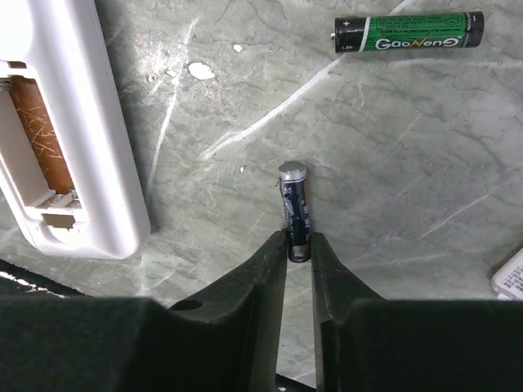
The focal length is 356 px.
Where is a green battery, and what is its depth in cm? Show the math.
Pixel: (408, 31)
Edge pixels: (331, 35), (483, 29)
Size in the image = √((483 − 331)² + (35 − 29)²) = 152 px
Actual size ≈ 4.3 cm
Distance = focal length × actual size ÷ size in the image = 356 × 4.3 ÷ 152 = 10.1 cm
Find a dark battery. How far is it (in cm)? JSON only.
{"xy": [295, 205], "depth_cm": 13.5}
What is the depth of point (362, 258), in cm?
15.5
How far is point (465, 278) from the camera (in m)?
0.157
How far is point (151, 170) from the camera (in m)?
0.140
